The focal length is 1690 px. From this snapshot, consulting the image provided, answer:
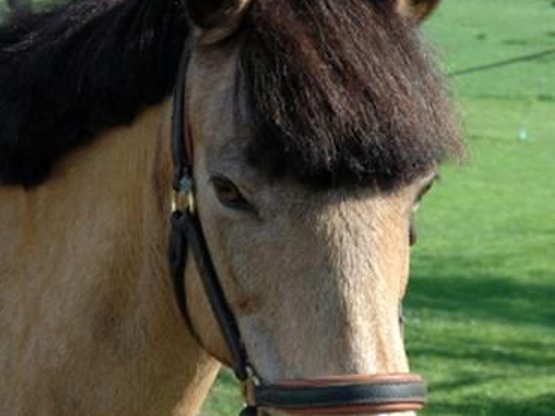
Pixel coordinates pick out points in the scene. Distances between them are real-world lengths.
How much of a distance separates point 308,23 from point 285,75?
120 millimetres

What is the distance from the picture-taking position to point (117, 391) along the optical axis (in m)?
2.88

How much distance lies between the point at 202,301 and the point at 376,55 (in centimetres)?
48

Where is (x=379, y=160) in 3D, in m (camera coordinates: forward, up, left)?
(2.53, 0.07, -0.15)

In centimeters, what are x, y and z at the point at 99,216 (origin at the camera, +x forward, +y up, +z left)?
(291, -2, 31)

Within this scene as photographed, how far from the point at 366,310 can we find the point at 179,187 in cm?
41

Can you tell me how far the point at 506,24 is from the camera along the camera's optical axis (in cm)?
3997

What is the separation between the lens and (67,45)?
2.97 meters

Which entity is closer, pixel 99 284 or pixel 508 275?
pixel 99 284

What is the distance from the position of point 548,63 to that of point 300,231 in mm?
34185

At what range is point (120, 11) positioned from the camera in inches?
115

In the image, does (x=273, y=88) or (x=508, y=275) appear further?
(x=508, y=275)

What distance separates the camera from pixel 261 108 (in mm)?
2558

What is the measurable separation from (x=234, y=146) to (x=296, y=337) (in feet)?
1.04

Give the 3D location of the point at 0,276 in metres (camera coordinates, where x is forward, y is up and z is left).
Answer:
(3.04, -0.12, 0.49)

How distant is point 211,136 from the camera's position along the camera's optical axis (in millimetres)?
2643

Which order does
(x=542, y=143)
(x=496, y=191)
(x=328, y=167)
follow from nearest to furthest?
(x=328, y=167) < (x=496, y=191) < (x=542, y=143)

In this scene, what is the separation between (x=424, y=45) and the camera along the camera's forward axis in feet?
9.13

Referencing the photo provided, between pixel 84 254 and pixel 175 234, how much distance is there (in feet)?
0.93

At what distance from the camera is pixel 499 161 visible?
24.9 metres

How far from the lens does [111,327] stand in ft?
9.49

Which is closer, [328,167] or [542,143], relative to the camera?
[328,167]

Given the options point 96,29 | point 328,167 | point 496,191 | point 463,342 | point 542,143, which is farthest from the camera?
point 542,143
